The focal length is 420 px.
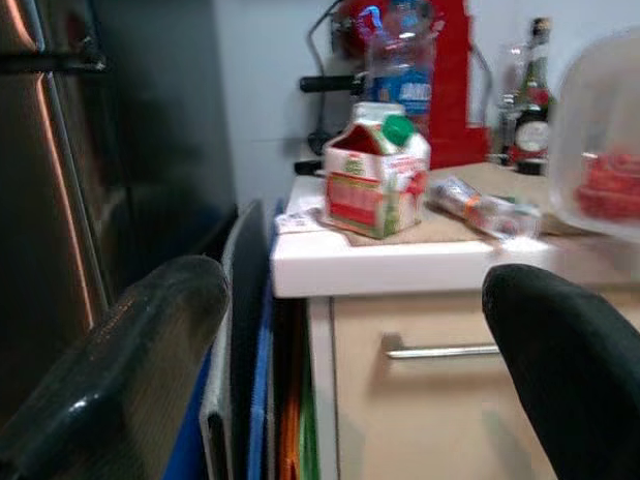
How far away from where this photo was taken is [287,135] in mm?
851

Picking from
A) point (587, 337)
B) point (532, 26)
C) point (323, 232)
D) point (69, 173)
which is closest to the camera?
point (587, 337)

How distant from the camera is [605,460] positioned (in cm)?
6.2

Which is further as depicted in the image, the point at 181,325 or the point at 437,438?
the point at 437,438

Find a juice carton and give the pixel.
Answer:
(375, 173)

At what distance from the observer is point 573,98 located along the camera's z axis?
1.024 ft

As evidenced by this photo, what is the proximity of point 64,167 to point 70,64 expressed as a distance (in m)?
0.071

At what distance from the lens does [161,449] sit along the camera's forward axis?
0.235 ft

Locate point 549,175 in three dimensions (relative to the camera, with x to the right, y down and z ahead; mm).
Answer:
(185, -52, 338)

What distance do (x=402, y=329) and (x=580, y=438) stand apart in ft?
1.003

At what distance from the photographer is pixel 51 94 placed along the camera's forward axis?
10.75 inches

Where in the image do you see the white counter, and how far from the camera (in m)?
[399,262], 0.329 m

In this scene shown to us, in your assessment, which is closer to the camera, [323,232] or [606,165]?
[606,165]

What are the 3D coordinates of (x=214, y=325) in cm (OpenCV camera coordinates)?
(-2.4, 1.9, 9.6)

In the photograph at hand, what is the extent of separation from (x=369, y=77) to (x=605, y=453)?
15.86 inches

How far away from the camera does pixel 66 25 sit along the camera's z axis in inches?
11.13

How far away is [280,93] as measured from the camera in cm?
82.5

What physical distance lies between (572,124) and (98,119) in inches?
14.12

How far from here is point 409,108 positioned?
15.85 inches

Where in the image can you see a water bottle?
(401, 53)
